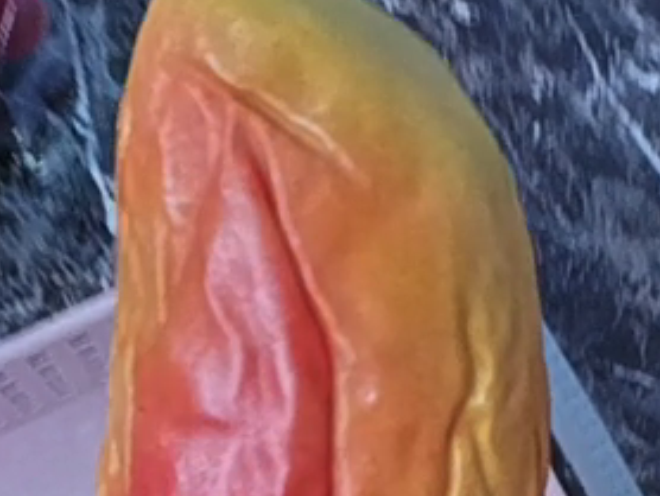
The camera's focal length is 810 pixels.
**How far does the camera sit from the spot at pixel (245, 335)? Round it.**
7 cm

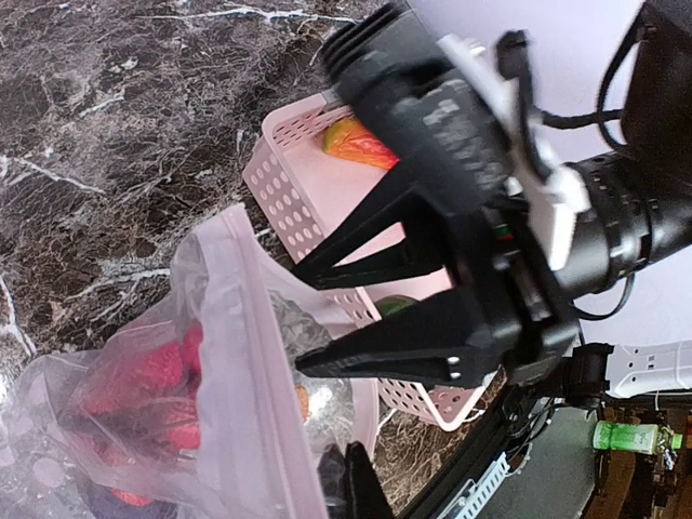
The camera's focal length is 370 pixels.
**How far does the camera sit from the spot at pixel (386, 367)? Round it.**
14 cm

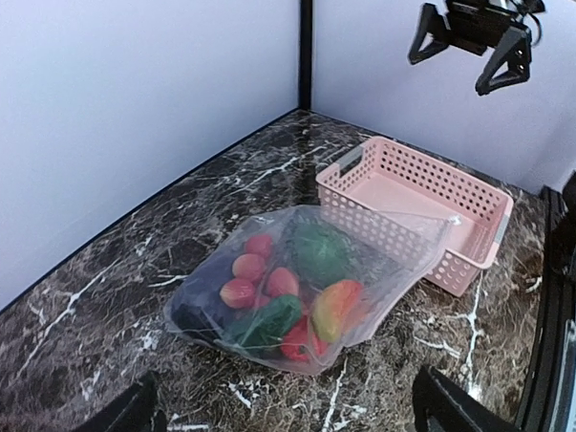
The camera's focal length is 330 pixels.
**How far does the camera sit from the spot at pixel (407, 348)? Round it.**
38 cm

